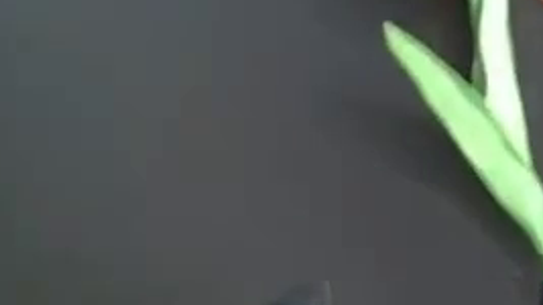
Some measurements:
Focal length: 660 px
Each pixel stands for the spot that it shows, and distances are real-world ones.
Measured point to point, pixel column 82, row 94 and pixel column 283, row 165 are 8.8cm apart.
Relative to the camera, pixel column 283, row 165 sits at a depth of 26.8cm.
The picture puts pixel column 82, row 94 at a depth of 28.7cm.
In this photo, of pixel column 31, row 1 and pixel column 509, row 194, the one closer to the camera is pixel column 509, row 194.
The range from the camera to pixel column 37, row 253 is 28.8cm.
